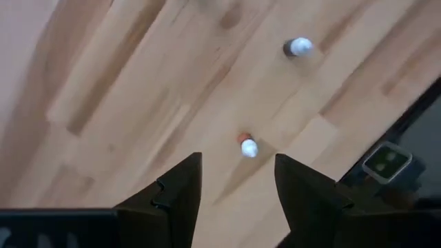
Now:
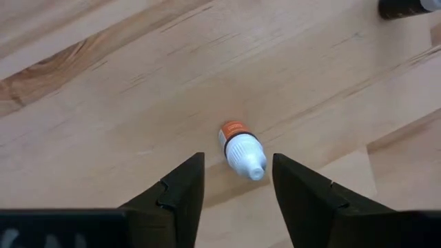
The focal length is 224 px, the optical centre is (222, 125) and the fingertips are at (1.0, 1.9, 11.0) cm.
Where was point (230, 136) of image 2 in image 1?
[242, 140]
